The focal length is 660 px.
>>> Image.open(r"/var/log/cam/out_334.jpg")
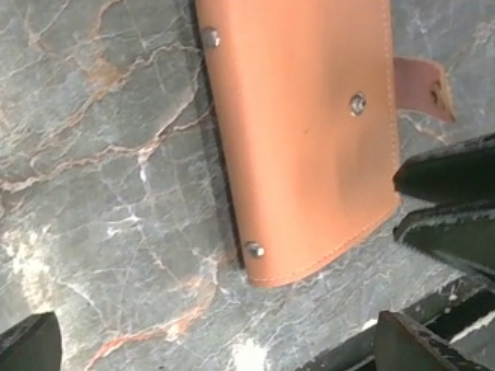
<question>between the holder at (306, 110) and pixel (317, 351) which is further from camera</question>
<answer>Pixel (317, 351)</answer>
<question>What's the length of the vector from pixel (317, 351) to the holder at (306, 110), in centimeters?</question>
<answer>Roughly 11.3 centimeters</answer>
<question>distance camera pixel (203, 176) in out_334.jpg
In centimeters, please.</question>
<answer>Roughly 22.6 centimeters</answer>
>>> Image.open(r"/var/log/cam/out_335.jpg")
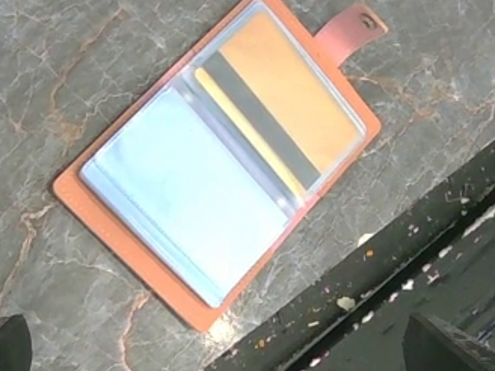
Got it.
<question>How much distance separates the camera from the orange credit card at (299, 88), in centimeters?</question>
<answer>Roughly 35.6 centimeters</answer>
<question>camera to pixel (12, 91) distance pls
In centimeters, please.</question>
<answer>Roughly 30.2 centimeters</answer>
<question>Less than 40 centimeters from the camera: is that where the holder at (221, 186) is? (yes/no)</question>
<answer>Yes</answer>
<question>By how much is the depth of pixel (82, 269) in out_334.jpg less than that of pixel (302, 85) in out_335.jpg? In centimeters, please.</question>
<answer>15.4 centimeters</answer>
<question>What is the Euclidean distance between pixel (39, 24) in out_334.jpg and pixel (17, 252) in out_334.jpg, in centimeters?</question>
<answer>Roughly 6.5 centimeters</answer>
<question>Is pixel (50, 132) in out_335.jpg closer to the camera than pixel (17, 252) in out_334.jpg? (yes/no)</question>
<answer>No</answer>
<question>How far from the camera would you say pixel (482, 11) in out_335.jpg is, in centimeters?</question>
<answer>Roughly 42.3 centimeters</answer>
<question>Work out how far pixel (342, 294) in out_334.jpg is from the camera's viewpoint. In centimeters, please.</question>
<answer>Roughly 28.3 centimeters</answer>
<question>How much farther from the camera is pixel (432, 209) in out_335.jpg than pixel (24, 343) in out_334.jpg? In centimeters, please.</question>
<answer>29.6 centimeters</answer>
